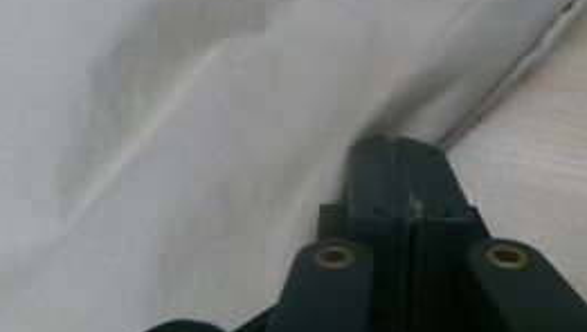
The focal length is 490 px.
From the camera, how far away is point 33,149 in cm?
12.6

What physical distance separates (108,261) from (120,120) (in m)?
0.03

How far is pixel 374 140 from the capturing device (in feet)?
0.30

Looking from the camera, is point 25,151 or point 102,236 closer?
point 102,236

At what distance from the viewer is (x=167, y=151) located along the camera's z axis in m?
0.10

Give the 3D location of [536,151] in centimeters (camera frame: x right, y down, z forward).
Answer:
(5.8, -0.3, 11.1)

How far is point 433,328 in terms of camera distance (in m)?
0.08

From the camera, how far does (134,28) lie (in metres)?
0.12

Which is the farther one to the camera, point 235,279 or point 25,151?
point 25,151

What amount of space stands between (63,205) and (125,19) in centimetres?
4.8

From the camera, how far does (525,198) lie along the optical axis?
108 mm

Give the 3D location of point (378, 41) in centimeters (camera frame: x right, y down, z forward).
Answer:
(1.8, -2.6, 9.9)

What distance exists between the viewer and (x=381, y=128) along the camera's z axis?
0.09 metres

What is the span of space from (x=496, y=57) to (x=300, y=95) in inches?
1.56

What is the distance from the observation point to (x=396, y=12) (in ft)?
0.34

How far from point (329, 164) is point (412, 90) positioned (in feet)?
0.07
